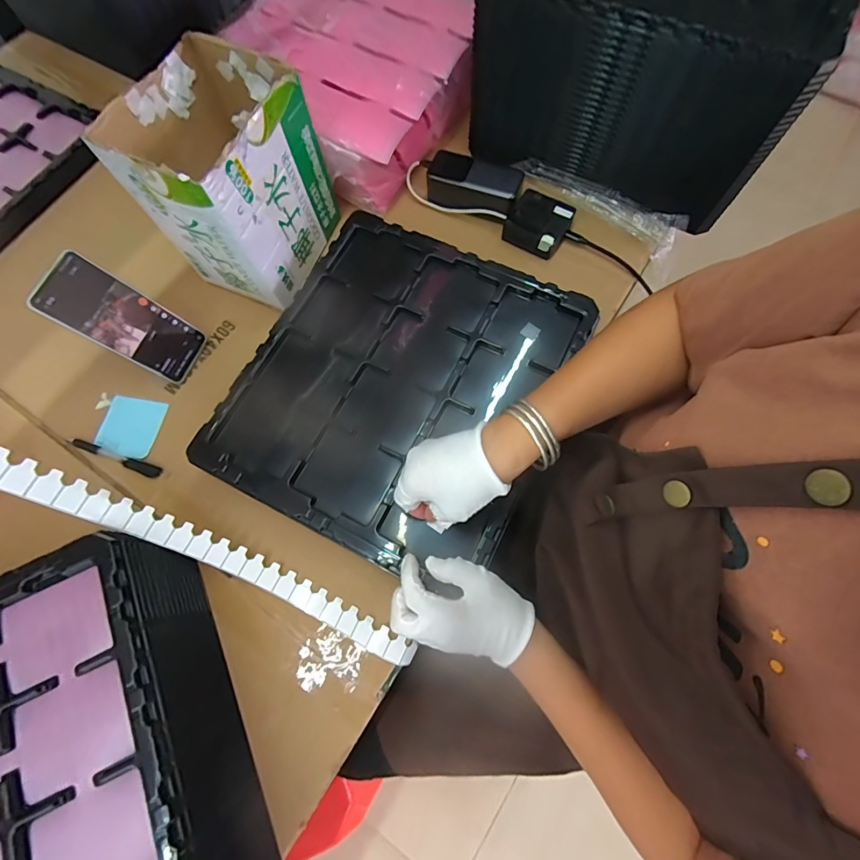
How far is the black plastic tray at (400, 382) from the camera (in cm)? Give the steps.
Edge pixels: (454, 248), (325, 536)
Actual size across the line of sight ~ 35.7 cm
Size in the image = sqrt((454 - 325)**2 + (536 - 248)**2) = 316 px
Focal length ~ 430 px
Distance from the camera = focal length * actual size / size in the image = 430 * 35.7 / 316 = 48.6 cm
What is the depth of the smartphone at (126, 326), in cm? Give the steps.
Edge pixels: (44, 277), (197, 359)
Actual size across the line of sight ~ 20.8 cm
Size in the image = sqrt((197 - 44)**2 + (359 - 277)**2) = 174 px
Distance from the camera = focal length * actual size / size in the image = 430 * 20.8 / 174 = 51.4 cm
